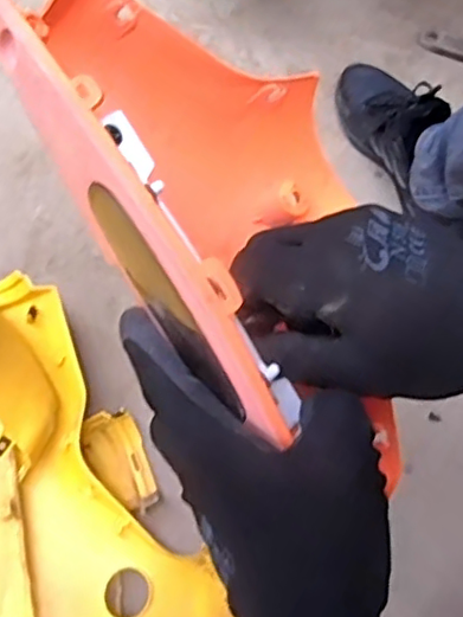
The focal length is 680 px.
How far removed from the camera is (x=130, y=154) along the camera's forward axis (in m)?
0.269

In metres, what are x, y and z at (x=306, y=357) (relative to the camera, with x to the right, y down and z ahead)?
(0.034, 0.019, 0.309)

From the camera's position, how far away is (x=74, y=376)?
2.446ft

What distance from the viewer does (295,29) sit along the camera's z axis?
0.913m

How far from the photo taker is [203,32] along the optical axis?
0.915 m

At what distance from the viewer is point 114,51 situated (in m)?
0.337

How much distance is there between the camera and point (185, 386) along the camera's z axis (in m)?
0.304

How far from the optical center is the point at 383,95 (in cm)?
78.9

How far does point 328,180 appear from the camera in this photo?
0.397 meters

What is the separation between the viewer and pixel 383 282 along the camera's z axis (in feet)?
0.891

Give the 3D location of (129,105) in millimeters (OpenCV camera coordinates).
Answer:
(-54, -109, 351)

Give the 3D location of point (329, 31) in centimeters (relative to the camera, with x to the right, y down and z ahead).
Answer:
(14.0, -39.5, 90.7)

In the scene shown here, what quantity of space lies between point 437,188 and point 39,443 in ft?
1.495
